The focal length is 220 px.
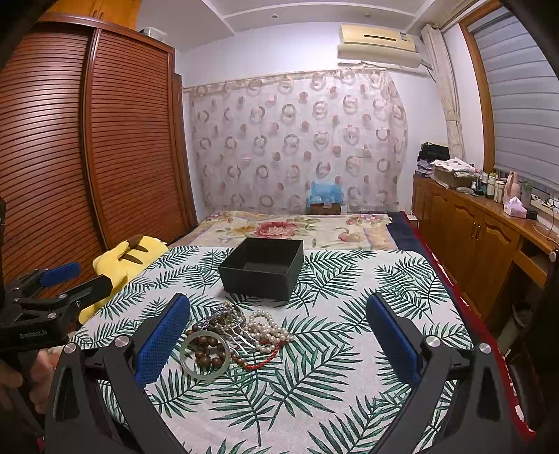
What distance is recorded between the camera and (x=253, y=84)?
6.051 feet

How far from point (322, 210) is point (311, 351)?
183.0 cm

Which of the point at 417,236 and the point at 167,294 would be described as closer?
the point at 167,294

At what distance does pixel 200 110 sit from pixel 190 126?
0.709ft

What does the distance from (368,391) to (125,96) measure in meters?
1.436

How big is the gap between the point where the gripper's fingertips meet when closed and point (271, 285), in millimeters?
226

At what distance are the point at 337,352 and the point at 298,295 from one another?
0.136 meters

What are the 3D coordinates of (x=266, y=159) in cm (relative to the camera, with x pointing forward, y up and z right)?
(215.3, 79.3, -12.3)

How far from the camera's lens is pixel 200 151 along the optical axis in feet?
7.269

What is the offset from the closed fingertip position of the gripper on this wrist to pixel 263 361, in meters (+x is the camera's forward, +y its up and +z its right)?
(0.115, -0.127, -0.020)

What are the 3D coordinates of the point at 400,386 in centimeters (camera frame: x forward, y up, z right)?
(17.8, -17.9, 14.6)

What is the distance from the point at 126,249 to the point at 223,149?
178.3cm

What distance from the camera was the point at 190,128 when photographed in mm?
2115

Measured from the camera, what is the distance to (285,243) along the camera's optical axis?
0.452m

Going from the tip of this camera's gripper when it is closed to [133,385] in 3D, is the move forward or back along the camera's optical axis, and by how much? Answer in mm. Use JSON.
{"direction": "back", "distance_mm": 87}

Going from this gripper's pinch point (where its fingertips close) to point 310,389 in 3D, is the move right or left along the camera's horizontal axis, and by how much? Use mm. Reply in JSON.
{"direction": "right", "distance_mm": 36}

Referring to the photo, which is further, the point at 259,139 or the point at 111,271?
the point at 259,139

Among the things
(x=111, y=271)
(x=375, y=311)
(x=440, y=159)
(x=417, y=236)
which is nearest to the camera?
(x=375, y=311)

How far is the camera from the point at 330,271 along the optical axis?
1.401 ft

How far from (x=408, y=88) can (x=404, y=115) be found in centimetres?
33.9

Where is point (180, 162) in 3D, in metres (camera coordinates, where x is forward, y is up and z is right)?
(1.373, 0.529, -0.706)

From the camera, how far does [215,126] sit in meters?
2.076

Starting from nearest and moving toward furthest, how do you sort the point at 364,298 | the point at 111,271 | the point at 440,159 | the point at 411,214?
the point at 364,298
the point at 111,271
the point at 440,159
the point at 411,214

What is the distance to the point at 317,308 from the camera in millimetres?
333

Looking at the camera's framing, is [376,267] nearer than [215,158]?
Yes

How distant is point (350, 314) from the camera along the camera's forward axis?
12.23 inches

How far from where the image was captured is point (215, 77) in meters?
1.855
